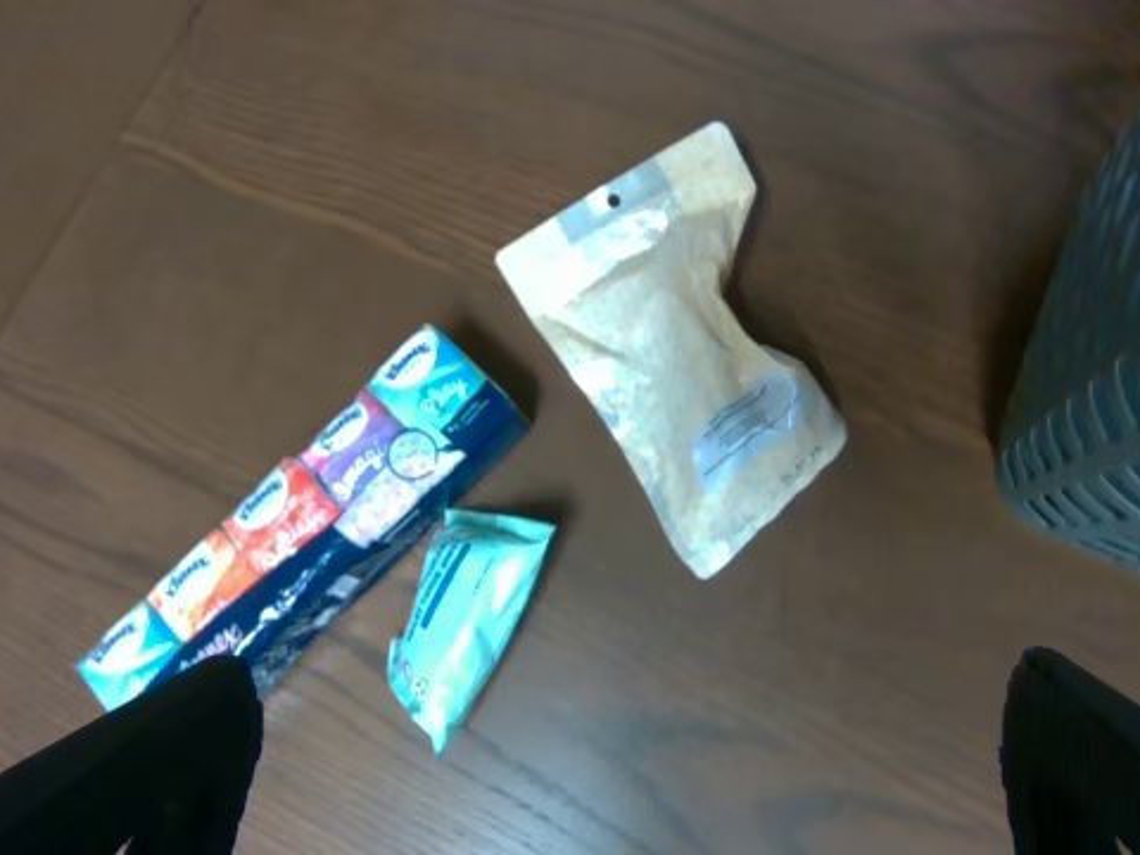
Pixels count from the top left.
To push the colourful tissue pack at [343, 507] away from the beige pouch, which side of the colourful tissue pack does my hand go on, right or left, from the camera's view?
right
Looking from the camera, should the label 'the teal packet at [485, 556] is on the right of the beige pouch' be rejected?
yes
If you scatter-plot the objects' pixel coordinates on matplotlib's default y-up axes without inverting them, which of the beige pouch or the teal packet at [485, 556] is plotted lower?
the beige pouch
